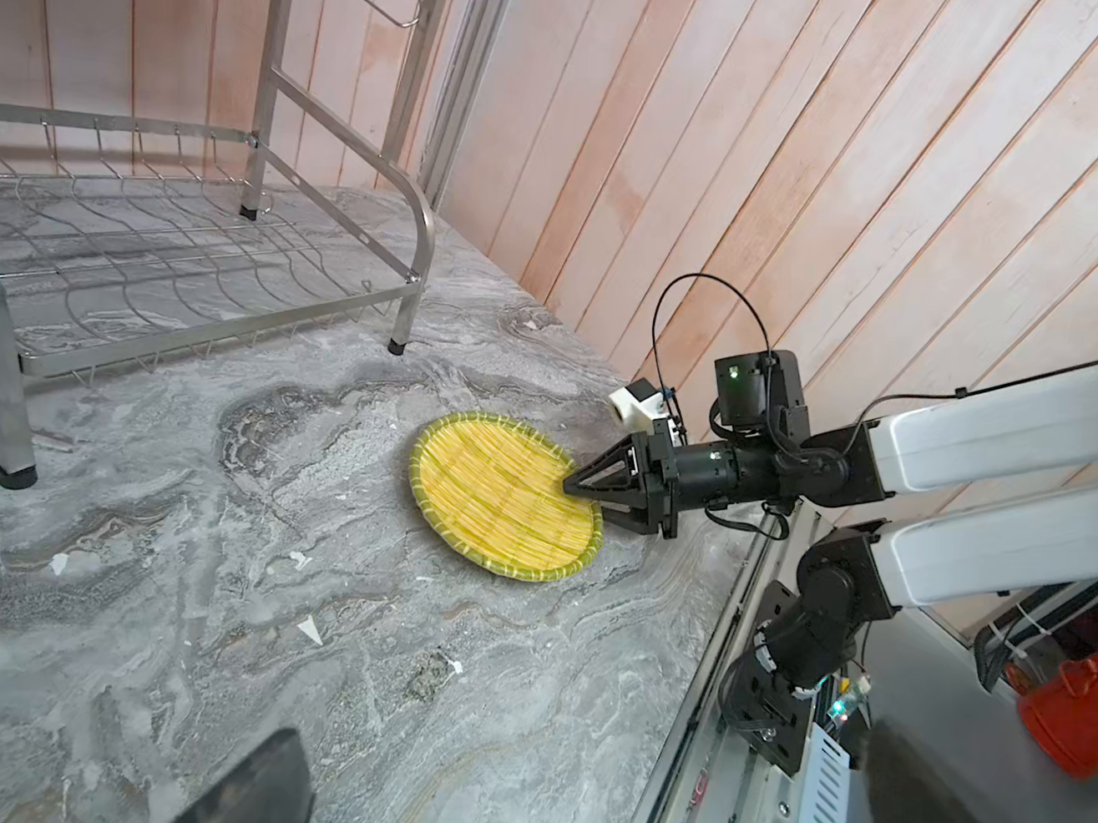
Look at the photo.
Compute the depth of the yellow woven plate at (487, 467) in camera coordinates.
Close to 50.0 centimeters.
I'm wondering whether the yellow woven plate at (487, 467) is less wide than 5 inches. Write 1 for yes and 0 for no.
0
